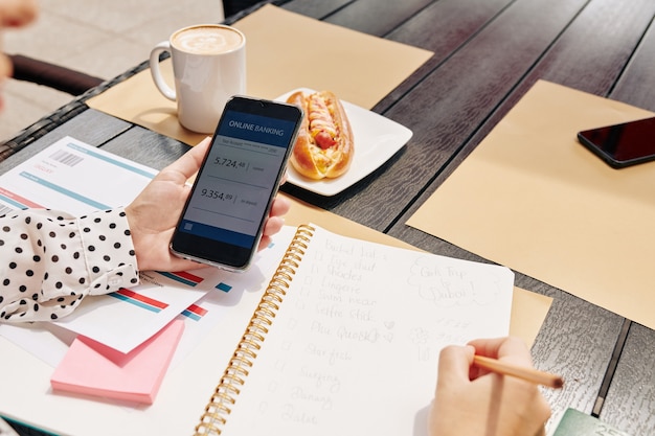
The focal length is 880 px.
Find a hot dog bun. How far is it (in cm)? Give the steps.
Pixel: (321, 136)
Endpoints: (317, 92), (325, 177)
Apparent span = √((325 − 317)² + (177 − 92)²) = 85 px
Physical span ≈ 8.6 cm
Depth = focal length × physical span / apparent span = 880 × 8.6 / 85 = 89.0 cm
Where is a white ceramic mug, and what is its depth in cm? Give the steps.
Pixel: (202, 72)
Endpoints: (190, 130), (212, 24)
Apparent span = √((212 − 190)² + (130 − 24)²) = 108 px
Physical span ≈ 11.2 cm
Depth = focal length × physical span / apparent span = 880 × 11.2 / 108 = 91.3 cm
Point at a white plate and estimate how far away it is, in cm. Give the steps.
Pixel: (365, 145)
Endpoints: (296, 185), (397, 122)
Apparent span = √((397 − 296)² + (185 − 122)²) = 119 px
Physical span ≈ 12.3 cm
Depth = focal length × physical span / apparent span = 880 × 12.3 / 119 = 91.0 cm
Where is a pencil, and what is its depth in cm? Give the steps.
Pixel: (519, 371)
Endpoints: (473, 359), (563, 384)
Apparent span = √((563 − 473)² + (384 − 359)²) = 93 px
Physical span ≈ 6.7 cm
Depth = focal length × physical span / apparent span = 880 × 6.7 / 93 = 63.4 cm
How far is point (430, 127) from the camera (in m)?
0.97
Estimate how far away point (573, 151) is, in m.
0.94
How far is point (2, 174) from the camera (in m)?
0.86
